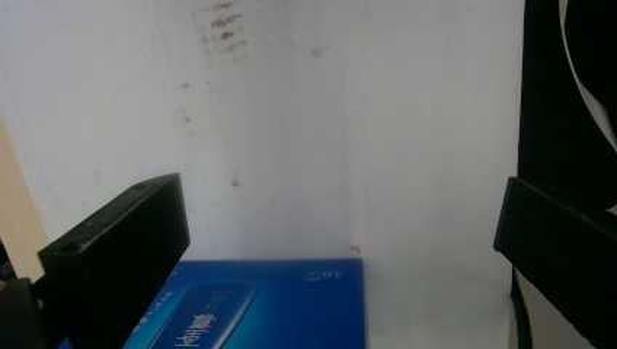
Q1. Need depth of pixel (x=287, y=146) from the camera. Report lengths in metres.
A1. Its depth is about 0.30 metres.

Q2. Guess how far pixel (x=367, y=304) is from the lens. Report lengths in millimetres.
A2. Its depth is about 330 millimetres.

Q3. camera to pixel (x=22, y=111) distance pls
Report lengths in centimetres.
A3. Estimated at 32 centimetres.

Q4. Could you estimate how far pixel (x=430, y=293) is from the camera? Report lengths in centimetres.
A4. 32 centimetres.

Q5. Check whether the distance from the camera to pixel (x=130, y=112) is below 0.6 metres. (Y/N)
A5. Y

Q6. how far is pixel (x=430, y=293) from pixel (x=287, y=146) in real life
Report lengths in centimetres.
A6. roughly 20 centimetres

